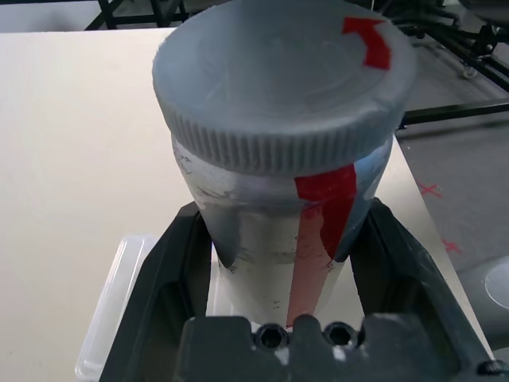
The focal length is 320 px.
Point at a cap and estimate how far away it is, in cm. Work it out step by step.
Position in the image: (283, 87)
Endpoints: (154, 87), (409, 87)
Size in the image = 409 − 154 = 255 px
Physical size ≈ 4.8 cm
Depth = focal length × physical size / size in the image = 320 × 4.8 / 255 = 6.0 cm
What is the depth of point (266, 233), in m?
0.076
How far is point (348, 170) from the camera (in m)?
0.061
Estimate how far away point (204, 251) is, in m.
0.103
